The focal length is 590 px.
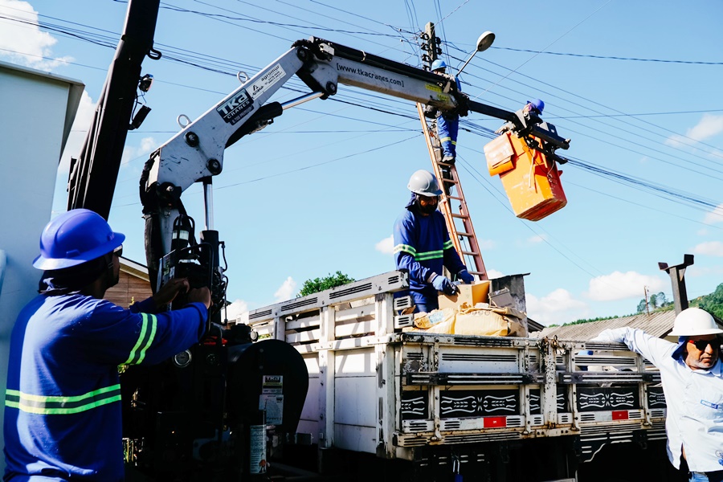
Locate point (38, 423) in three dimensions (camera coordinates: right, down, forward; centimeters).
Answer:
(-117, 66, 212)

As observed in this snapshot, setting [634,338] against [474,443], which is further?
[634,338]

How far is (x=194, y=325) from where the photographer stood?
97.3 inches

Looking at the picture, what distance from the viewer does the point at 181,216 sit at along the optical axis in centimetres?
360

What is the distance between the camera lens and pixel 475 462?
3.83 metres

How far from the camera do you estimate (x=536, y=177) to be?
682cm

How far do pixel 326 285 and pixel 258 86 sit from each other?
1809 centimetres

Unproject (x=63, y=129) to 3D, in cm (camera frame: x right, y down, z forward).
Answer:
(-155, -58, 304)

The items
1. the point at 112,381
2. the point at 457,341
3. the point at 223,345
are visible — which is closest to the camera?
the point at 112,381

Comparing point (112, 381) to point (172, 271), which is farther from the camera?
point (172, 271)

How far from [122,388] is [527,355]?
2643 millimetres

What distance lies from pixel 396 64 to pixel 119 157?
319 cm

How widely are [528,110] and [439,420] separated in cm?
446

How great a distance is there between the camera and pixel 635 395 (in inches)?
191

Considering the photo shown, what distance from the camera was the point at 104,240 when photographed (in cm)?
244

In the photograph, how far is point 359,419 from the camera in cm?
371

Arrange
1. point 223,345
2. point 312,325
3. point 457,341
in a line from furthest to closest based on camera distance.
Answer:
1. point 312,325
2. point 457,341
3. point 223,345

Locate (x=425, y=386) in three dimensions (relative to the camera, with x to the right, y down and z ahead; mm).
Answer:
(392, 896, 3596)

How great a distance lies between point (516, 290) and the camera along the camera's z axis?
5.65 m

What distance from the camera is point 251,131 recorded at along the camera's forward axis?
4492 mm

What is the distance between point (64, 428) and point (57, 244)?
724 millimetres

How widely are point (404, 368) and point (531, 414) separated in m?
1.18

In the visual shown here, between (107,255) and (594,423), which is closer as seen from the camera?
(107,255)
